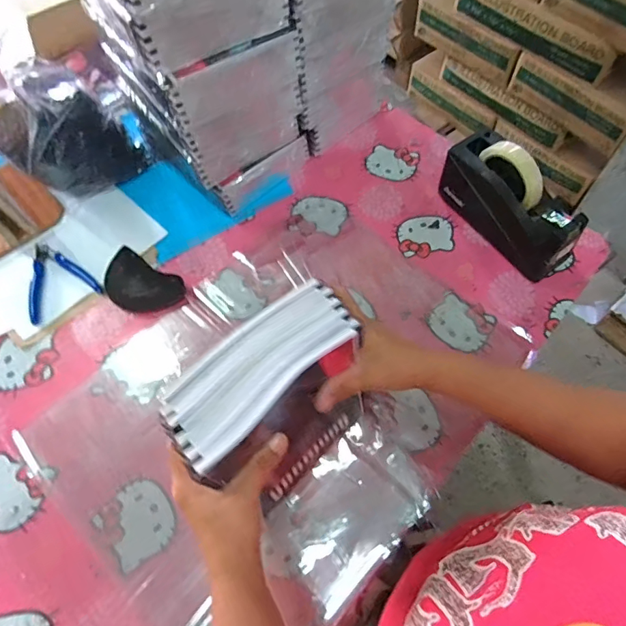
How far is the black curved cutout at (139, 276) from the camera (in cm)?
57.4
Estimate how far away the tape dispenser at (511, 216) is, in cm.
60.6
